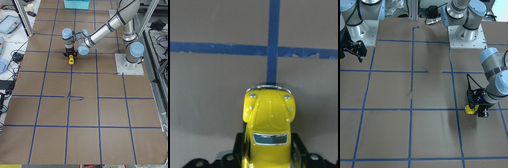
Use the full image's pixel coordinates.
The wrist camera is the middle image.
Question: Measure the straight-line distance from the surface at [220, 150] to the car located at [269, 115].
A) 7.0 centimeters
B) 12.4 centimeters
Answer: A

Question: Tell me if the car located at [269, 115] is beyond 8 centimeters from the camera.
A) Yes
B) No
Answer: A

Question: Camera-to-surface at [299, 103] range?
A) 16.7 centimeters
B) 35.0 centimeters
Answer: A

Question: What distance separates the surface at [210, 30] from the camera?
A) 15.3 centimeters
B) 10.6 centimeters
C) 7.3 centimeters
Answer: A

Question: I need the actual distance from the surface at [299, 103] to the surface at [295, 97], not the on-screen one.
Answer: 0.8 centimeters

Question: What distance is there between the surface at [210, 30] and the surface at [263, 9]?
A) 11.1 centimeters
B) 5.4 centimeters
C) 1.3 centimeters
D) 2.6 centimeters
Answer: B

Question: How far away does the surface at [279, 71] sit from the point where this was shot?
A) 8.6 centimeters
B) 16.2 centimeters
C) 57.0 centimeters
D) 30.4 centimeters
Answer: B

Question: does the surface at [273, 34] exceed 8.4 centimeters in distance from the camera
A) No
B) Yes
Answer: B

